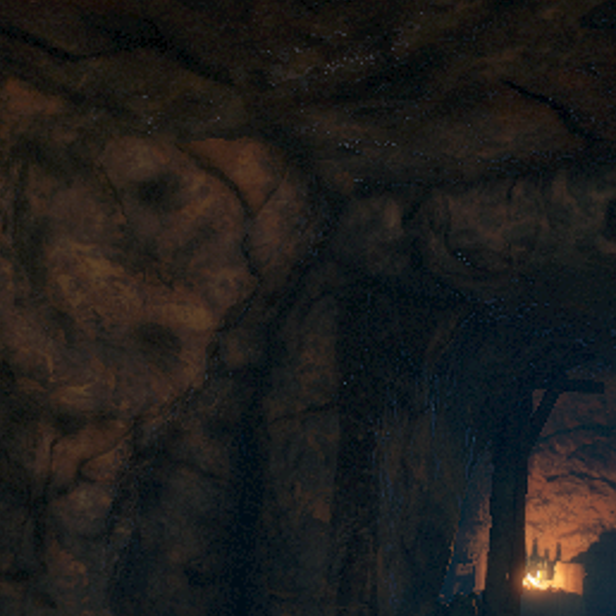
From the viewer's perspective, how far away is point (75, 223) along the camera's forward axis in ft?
21.9

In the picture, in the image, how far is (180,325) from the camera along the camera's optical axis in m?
7.23

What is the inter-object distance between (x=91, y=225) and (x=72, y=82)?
153 cm

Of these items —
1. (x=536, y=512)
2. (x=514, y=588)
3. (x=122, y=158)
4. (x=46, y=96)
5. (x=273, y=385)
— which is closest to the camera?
(x=46, y=96)

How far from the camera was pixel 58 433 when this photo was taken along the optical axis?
6.43 meters

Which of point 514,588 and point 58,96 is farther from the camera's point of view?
point 514,588

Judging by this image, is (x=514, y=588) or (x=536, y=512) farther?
(x=536, y=512)

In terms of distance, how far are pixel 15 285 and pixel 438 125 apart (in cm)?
348

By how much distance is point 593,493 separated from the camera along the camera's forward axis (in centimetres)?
1502

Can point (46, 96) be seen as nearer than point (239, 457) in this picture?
Yes

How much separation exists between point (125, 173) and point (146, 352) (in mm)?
1587

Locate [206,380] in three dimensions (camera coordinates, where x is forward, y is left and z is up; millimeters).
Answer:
(7490, 924, -742)

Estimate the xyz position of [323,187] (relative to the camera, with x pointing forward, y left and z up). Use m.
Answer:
(7.73, -0.21, 1.13)

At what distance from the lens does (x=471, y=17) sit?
15.3 feet

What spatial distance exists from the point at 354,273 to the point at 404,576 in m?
4.08

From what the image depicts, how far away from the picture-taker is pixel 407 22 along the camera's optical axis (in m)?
4.61

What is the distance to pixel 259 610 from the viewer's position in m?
7.39

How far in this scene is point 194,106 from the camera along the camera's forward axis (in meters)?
5.67

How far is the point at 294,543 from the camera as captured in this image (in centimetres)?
752

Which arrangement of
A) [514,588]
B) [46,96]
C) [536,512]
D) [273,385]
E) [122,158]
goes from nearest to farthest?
[46,96]
[122,158]
[273,385]
[514,588]
[536,512]

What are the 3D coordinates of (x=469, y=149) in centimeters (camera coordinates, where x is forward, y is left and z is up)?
(661, -141, 132)

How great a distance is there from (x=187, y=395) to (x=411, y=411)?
280 cm

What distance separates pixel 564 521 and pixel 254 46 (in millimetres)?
13507
